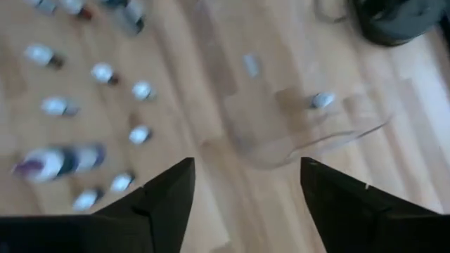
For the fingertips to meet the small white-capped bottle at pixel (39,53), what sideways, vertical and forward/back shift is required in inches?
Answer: Left 9.5 in, up 1.7 in, forward 7.6 in.
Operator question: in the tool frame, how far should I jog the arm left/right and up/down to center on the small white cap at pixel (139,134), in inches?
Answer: Left 4.7 in, down 2.0 in.
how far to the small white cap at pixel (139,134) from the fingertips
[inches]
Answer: Approx. 8.0 in.
